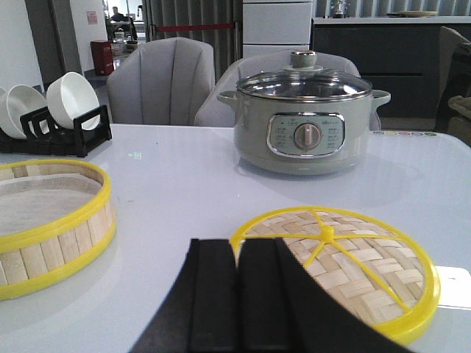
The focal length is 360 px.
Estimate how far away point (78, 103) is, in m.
0.748
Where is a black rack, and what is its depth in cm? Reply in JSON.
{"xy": [61, 141], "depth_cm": 72.5}
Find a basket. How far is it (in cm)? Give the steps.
Position in the image: (365, 262)
Endpoints: (266, 214), (435, 307)
Size in the image = √((435 - 266)² + (307 - 214)²) = 193 px
Actual size ≈ 20.7 cm
Depth = focal length · actual size / size in the image = 360 · 20.7 / 193 = 38.6 cm
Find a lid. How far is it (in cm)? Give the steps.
Position in the image: (327, 84)
Endpoints: (238, 86), (370, 84)
Size in the image = √((370 - 238)² + (86 - 84)²) = 132 px
Actual size ≈ 22.3 cm
Depth = focal length · actual size / size in the image = 360 · 22.3 / 132 = 60.8 cm
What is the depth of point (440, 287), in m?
0.343
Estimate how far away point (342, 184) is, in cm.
58.8
